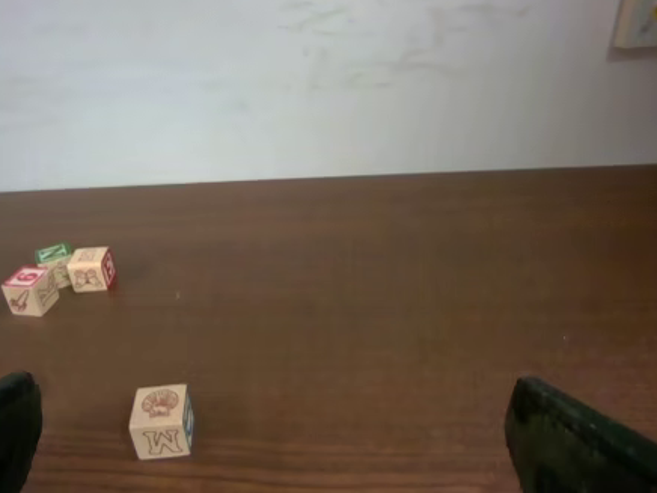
what's the side-to-side gap from the fingers to the block at x=163, y=416 -> left 6.2 cm
How far forward along the tool axis does the block at x=163, y=416 sit relative to the gripper's fingertips? -> roughly 13.3 cm
